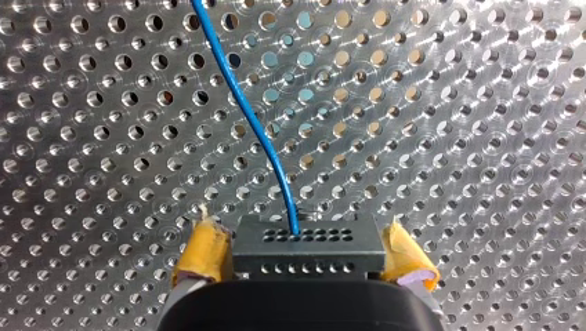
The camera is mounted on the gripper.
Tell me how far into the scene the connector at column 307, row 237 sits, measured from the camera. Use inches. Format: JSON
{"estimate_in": 4.2}
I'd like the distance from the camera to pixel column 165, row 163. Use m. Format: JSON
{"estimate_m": 0.252}
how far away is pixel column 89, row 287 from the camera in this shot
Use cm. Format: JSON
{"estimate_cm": 29.0}
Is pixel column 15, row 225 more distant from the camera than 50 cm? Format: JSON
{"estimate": false}
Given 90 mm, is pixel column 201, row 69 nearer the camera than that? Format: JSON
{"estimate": false}
